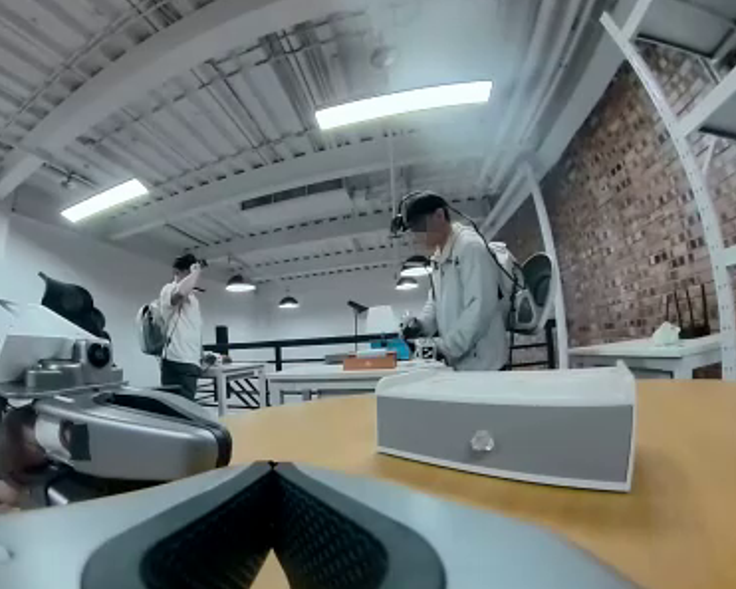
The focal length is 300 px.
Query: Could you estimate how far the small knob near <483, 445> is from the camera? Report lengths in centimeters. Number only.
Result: 33.6
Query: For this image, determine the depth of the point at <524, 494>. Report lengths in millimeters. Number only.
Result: 279
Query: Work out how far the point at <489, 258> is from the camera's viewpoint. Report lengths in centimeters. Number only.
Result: 122.1
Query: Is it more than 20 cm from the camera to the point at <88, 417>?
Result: No
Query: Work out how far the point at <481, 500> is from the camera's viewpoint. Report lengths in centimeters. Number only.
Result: 27.9
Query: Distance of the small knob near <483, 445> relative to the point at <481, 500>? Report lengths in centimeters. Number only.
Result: 6.9
